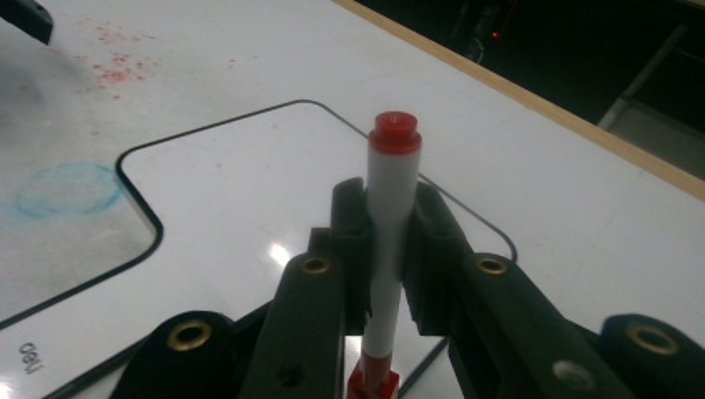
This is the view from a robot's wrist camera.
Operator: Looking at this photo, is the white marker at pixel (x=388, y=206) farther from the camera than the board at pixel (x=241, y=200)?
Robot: No.
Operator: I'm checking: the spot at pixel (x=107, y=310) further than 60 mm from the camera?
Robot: Yes.
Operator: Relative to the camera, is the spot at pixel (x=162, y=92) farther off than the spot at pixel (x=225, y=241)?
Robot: Yes.
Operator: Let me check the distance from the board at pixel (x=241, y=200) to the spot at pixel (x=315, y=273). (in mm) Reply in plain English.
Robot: Just about 152 mm.
